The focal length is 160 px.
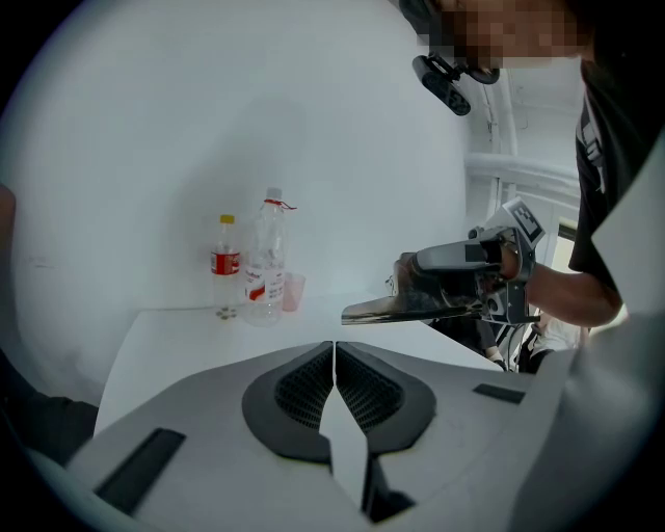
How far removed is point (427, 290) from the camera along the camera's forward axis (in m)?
0.162

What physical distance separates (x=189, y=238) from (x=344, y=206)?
37.6 cm

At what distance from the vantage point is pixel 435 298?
0.515 feet

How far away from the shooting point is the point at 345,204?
0.420 m

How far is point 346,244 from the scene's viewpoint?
47.3 centimetres

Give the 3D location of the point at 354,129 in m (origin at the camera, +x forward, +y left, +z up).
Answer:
(0.343, -0.058, 0.366)

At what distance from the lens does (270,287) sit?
0.288m

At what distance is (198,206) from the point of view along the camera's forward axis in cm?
23.8

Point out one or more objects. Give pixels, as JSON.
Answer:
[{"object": "clip", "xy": [383, 309]}]

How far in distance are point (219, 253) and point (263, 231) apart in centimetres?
10.3

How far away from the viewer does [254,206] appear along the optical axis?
11.78 inches

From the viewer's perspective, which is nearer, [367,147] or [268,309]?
[268,309]

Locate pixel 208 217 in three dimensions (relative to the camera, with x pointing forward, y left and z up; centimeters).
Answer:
(25.3, 24.5, 9.3)

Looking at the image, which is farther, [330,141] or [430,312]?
[330,141]

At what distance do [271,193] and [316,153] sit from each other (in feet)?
0.507

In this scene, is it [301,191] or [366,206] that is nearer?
[301,191]

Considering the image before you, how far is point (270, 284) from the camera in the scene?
0.939 ft

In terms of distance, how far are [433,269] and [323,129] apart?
382 millimetres
